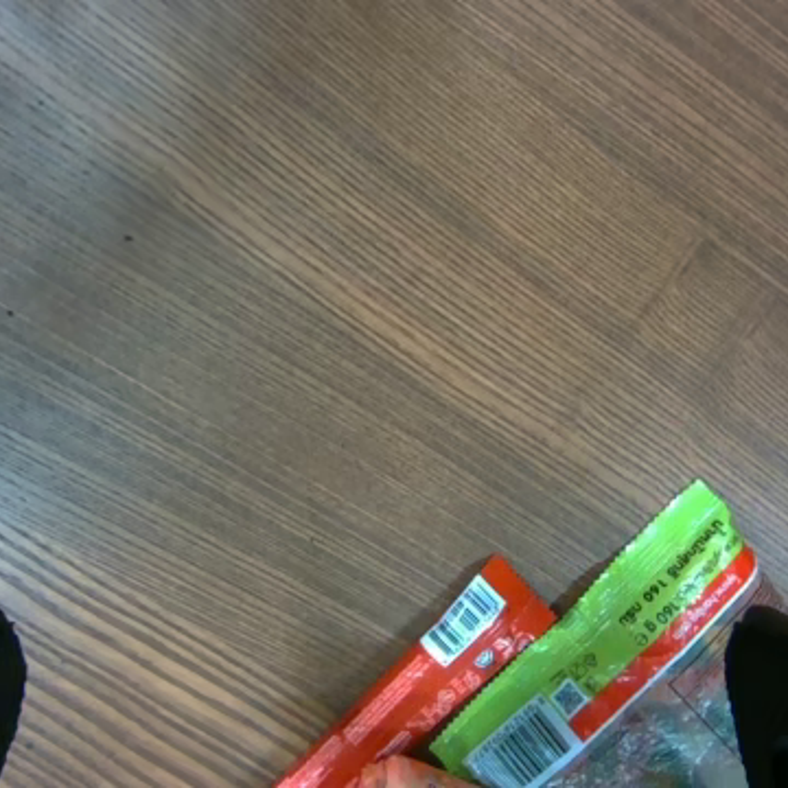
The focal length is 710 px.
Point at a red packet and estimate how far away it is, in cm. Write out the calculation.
Location: (495, 620)
Opposite edges: (390, 672), (440, 721)
Span in pixels = √((440 - 390)² + (721 - 672)²) = 70 px
Real span ≈ 2.6 cm
Depth = focal length · real span / span in pixels = 710 · 2.6 / 70 = 26.4 cm
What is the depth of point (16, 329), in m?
0.235
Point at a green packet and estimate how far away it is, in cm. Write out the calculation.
Location: (679, 576)
Opposite edges: (566, 616), (643, 693)
Span in pixels = √((643 - 566)² + (693 - 616)²) = 109 px
Real span ≈ 4.2 cm
Depth = focal length · real span / span in pixels = 710 · 4.2 / 109 = 27.4 cm
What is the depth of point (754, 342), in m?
0.265
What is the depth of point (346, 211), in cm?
24.2
